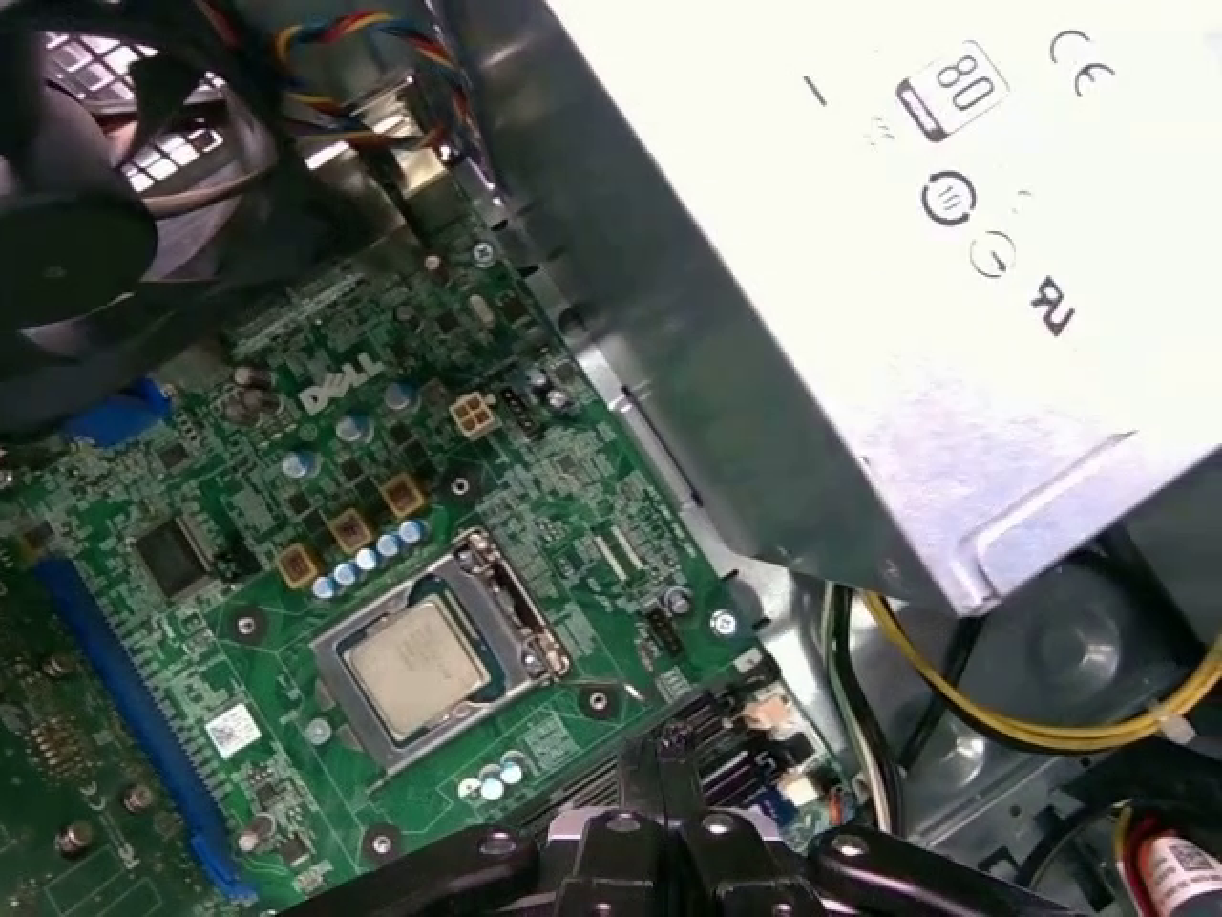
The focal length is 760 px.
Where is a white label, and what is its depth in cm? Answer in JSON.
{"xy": [337, 383], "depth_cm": 22.8}
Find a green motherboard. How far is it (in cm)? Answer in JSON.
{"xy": [396, 577], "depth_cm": 22.3}
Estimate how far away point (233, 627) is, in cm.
22.2
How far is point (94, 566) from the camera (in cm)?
22.3
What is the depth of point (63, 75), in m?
0.137
